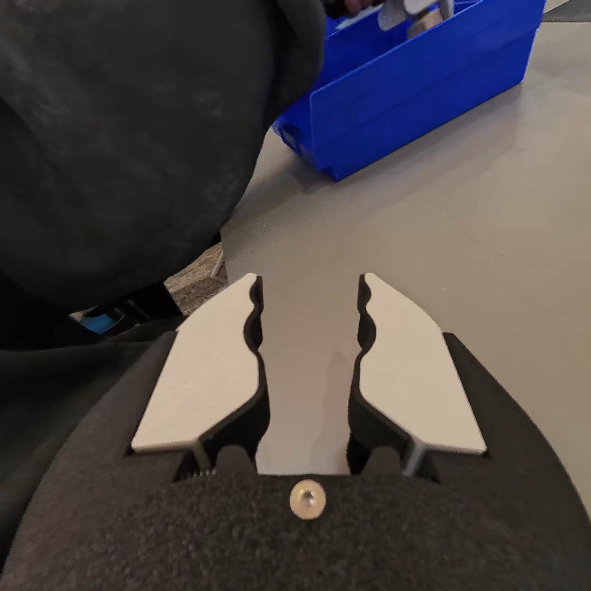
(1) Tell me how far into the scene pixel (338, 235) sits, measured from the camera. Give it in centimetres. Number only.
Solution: 29.5
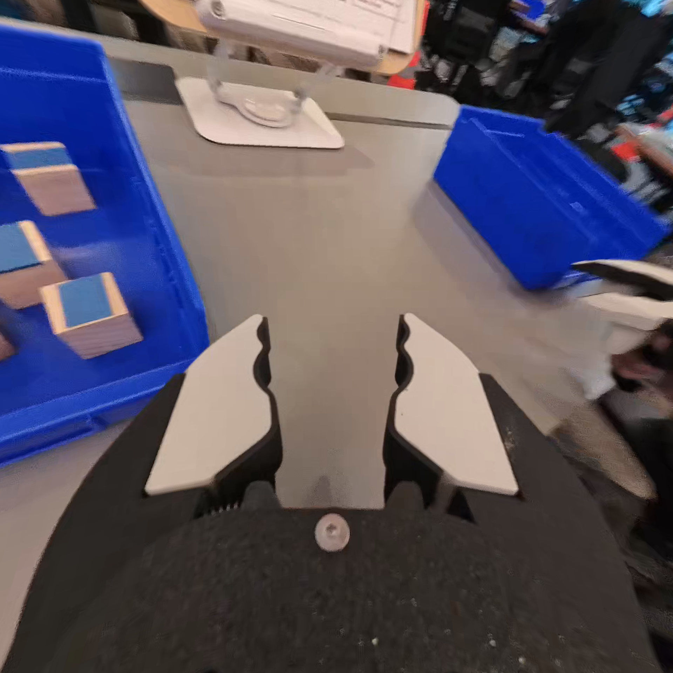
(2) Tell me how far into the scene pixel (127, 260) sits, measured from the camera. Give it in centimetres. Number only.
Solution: 25.3
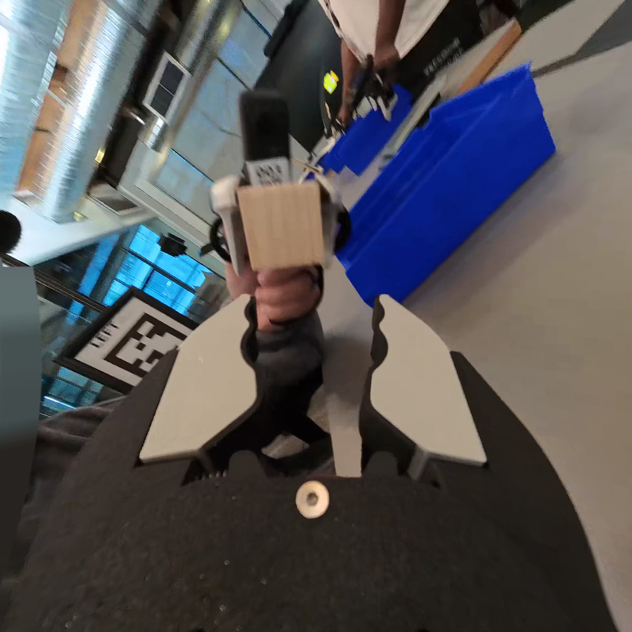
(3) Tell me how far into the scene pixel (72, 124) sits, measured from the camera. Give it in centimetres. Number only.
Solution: 256.3
